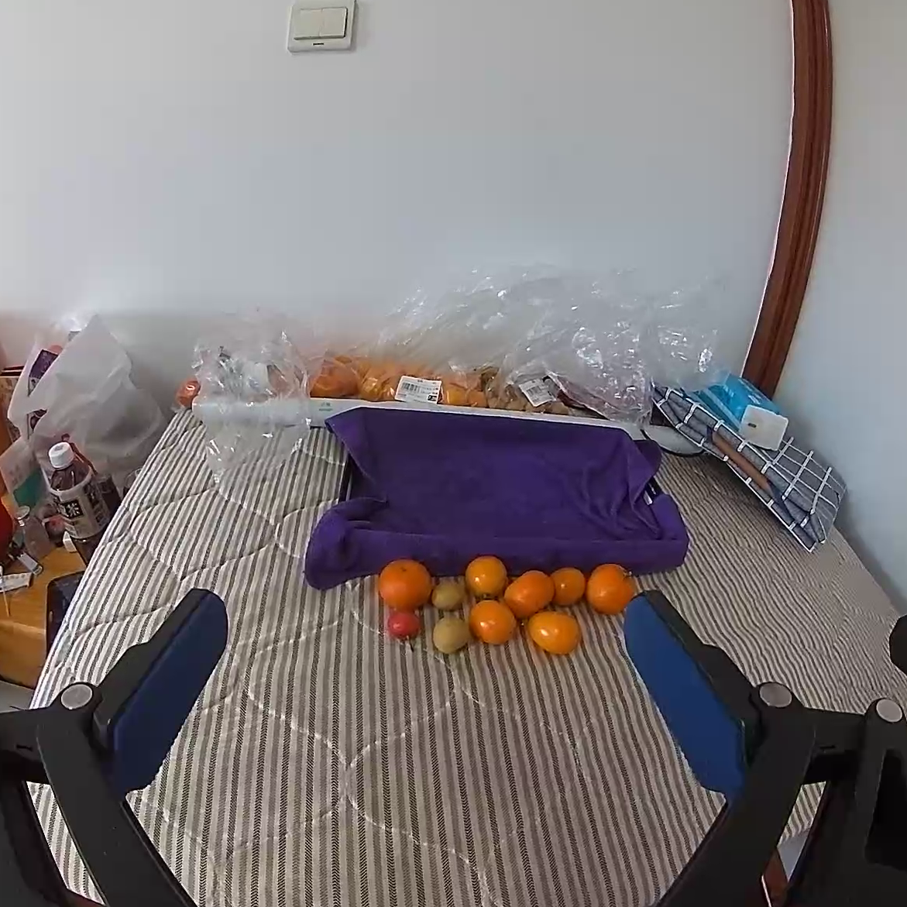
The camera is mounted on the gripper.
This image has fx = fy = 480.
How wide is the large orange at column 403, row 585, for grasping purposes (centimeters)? Maybe 4.3 cm.
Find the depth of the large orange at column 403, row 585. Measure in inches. Depth: 13.9 in.
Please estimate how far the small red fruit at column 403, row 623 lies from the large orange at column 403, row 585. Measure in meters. I get 0.030 m.
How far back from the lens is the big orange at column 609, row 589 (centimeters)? 35.9 cm, roughly.
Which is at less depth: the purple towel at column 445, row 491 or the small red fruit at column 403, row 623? The small red fruit is nearer.
